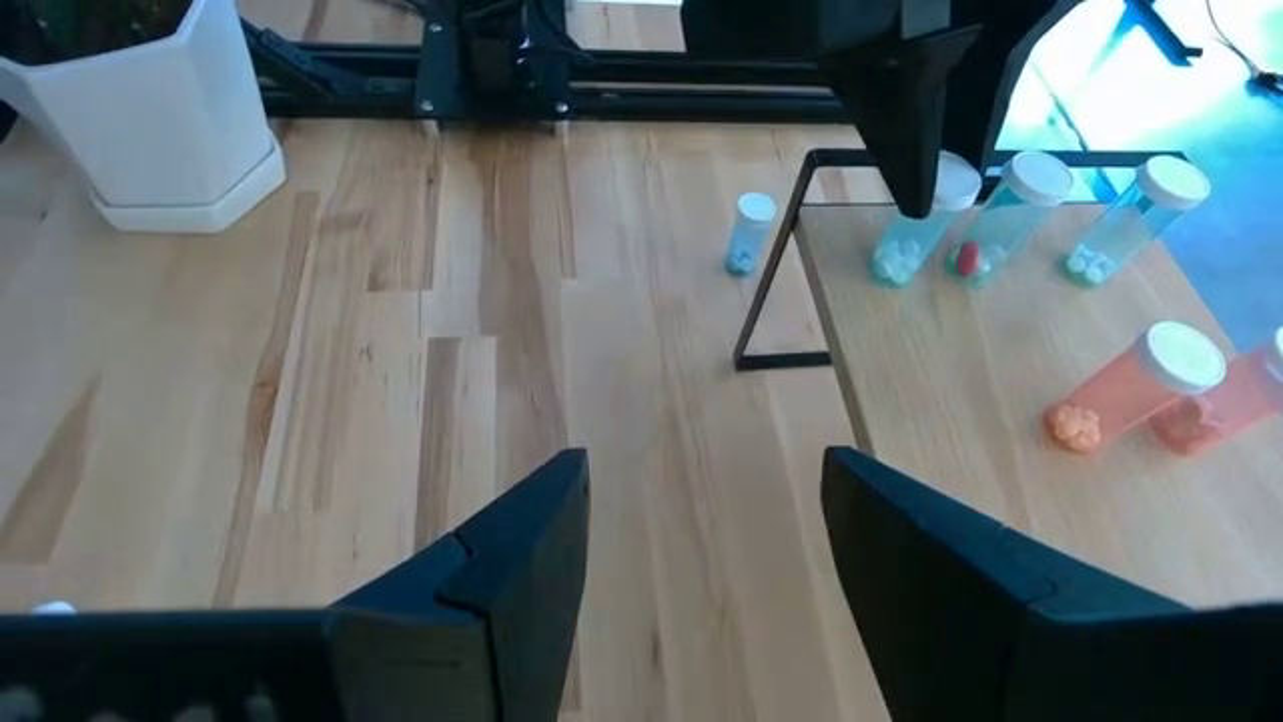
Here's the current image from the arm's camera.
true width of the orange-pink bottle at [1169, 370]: 2.6 centimetres
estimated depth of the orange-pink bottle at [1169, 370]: 21.5 centimetres
